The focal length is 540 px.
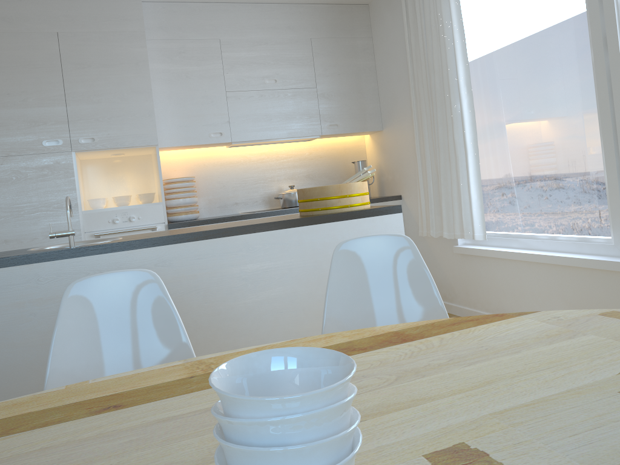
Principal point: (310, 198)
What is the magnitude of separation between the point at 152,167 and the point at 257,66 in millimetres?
1232

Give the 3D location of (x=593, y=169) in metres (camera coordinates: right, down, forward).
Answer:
(1.54, -0.16, 2.91)

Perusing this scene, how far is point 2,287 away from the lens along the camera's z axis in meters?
2.06

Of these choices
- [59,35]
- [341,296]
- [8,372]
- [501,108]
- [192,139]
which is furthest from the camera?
[192,139]

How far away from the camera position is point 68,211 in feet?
7.22

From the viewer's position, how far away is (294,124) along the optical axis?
4.60 metres

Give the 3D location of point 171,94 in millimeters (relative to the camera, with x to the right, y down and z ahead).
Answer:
(-1099, -826, 4257)

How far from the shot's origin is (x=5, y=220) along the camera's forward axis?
3658 millimetres

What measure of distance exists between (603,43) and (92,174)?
146 inches

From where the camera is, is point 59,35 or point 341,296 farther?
point 59,35

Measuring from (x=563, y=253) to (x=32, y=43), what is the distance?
3.74 m

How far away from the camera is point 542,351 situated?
3.19 ft

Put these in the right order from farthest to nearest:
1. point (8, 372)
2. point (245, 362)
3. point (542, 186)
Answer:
point (542, 186) → point (8, 372) → point (245, 362)

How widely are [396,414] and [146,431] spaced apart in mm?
382

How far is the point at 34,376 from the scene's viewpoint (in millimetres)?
2089

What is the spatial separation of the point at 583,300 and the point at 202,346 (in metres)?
2.08

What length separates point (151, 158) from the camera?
455cm

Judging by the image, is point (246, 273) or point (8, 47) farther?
point (8, 47)

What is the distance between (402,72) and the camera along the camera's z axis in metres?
4.46

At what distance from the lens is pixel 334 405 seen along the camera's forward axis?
0.50m

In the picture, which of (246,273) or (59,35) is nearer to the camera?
(246,273)

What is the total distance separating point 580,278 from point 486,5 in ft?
6.08

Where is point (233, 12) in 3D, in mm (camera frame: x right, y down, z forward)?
(-636, -1546, 4446)
